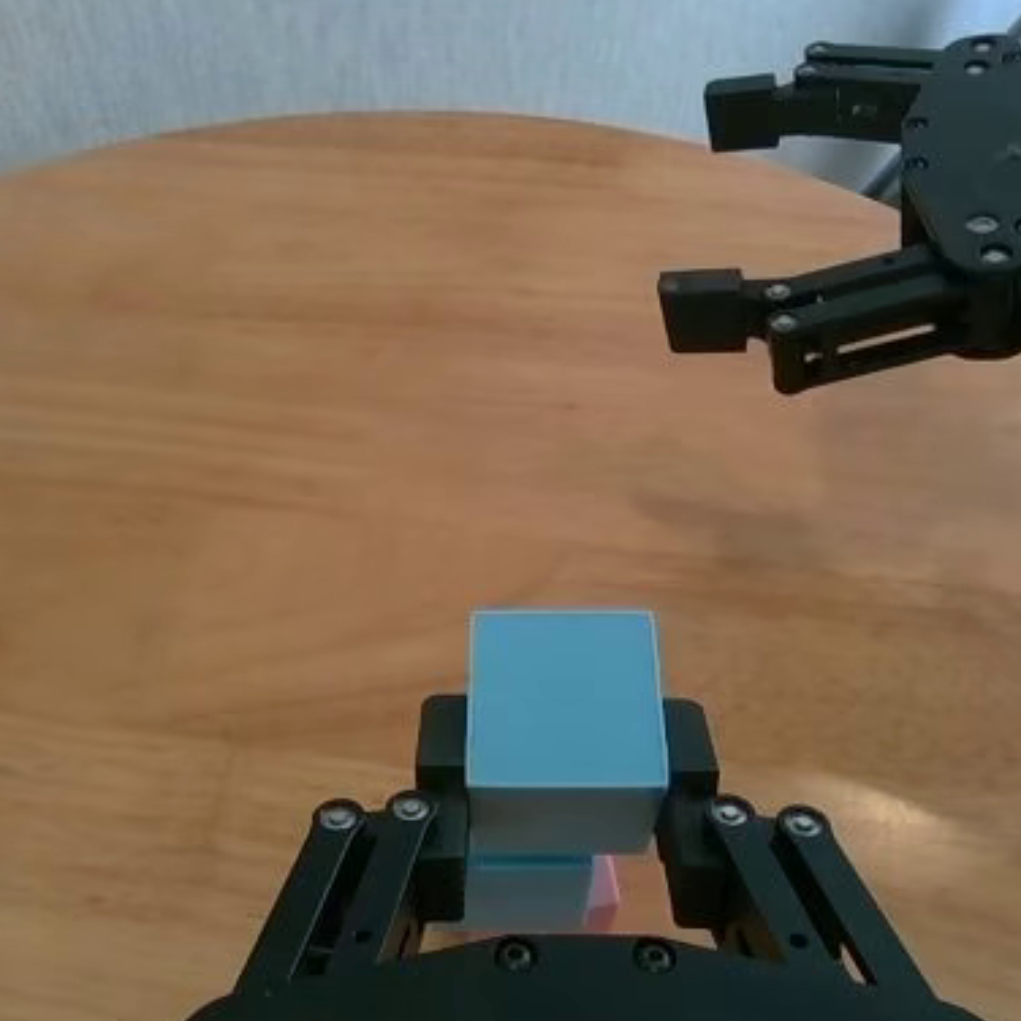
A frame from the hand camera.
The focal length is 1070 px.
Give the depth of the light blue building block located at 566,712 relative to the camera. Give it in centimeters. 16.4 centimeters
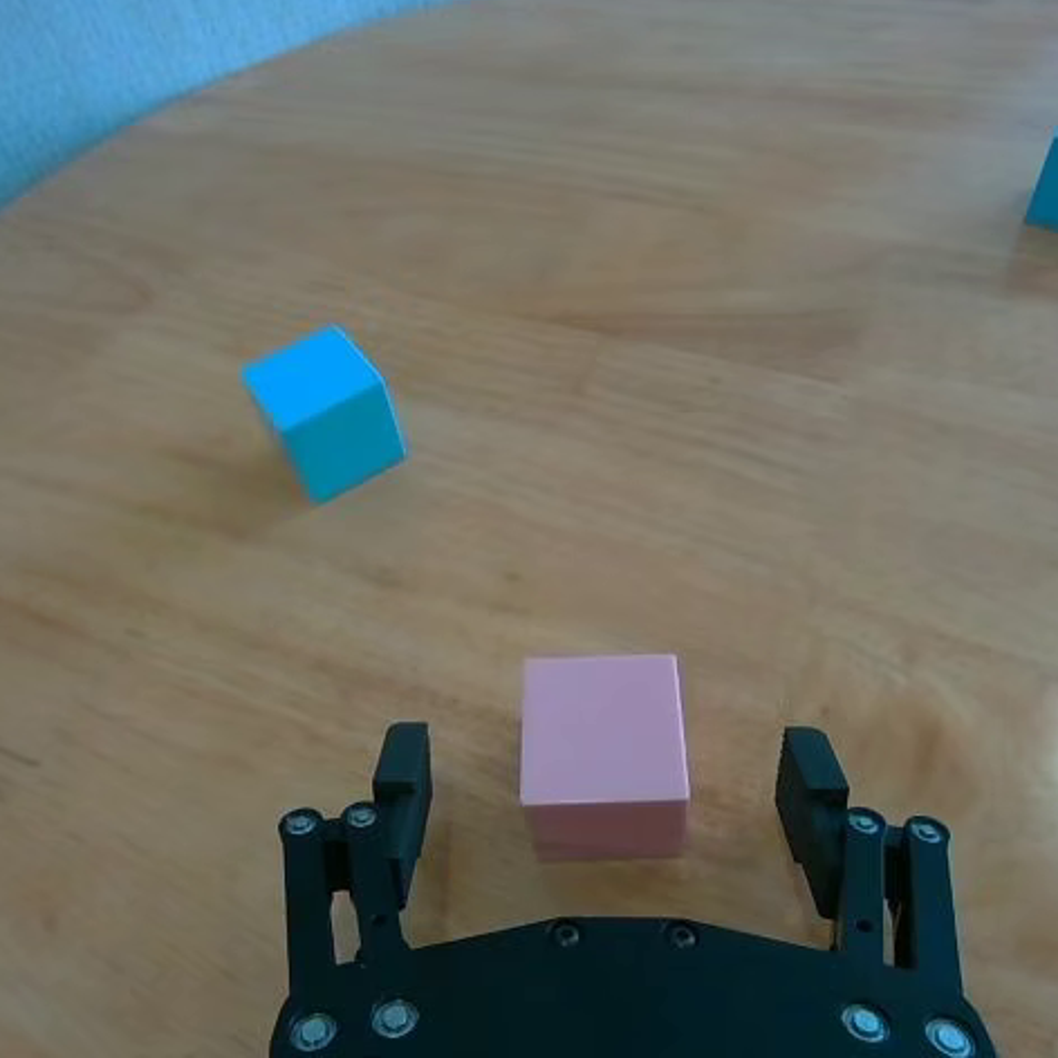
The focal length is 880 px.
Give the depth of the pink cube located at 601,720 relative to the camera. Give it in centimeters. 16.1 centimeters
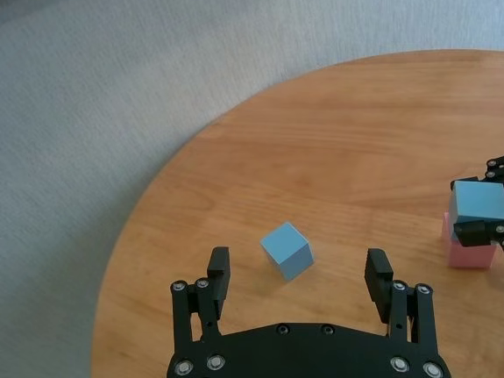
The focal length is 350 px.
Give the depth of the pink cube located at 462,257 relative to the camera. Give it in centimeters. 25.2 centimeters
